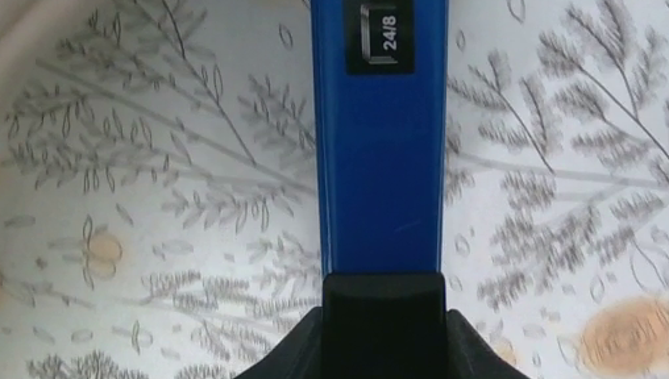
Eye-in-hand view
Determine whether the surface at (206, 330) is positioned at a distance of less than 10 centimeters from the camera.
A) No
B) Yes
A
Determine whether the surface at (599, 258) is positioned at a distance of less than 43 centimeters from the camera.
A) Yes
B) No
A
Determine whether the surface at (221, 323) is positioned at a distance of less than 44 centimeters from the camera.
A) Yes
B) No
A
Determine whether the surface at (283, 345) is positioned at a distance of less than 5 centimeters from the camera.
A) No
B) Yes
A
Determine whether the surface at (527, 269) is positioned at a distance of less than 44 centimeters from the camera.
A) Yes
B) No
A
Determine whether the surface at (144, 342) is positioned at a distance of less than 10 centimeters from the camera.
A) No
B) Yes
A
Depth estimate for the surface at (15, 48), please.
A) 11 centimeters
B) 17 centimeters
A
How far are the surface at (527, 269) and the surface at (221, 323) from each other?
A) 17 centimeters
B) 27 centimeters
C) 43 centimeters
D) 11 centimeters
D
